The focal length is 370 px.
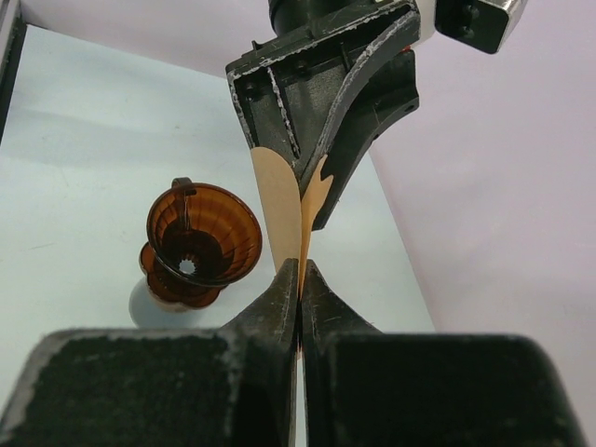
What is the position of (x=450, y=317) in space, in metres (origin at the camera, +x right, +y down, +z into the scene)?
(0.277, 0.171, 0.677)

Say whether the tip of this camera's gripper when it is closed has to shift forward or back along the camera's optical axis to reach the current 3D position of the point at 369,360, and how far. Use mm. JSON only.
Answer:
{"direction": "back", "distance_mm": 117}

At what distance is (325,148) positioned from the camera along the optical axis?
7.42 inches

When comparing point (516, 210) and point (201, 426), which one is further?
point (516, 210)

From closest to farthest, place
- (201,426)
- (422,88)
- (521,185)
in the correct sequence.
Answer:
(201,426)
(521,185)
(422,88)

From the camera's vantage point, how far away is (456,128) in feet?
2.284

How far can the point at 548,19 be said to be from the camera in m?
0.572

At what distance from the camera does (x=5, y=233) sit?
435mm

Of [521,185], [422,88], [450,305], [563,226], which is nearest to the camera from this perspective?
[563,226]

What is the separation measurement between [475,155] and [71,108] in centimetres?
68.5

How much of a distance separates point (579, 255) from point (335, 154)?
1.502 feet

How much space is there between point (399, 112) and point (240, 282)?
0.376 metres

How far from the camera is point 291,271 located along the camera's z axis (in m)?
0.126

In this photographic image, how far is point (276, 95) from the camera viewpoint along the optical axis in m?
0.189

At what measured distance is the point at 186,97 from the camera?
69.6cm

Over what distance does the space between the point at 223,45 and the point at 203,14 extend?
2.90 inches

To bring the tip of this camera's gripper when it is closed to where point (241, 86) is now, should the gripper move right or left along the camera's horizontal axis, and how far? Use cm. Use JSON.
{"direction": "left", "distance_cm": 3.1}

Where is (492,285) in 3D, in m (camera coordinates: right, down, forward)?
(0.322, 0.101, 0.613)

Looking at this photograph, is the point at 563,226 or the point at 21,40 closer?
the point at 563,226

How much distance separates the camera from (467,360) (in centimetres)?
3.2

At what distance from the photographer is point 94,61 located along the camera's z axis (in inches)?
24.90

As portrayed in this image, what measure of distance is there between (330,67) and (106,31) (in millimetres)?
702

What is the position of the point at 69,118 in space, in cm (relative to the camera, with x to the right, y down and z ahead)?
(-35.8, -16.4, 55.4)

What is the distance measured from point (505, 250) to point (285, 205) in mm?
549

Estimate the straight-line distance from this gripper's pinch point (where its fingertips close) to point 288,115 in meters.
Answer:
0.086

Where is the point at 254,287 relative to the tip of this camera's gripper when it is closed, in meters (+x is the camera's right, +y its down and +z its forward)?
(-0.071, 0.078, 0.409)

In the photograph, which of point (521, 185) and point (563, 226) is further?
point (521, 185)
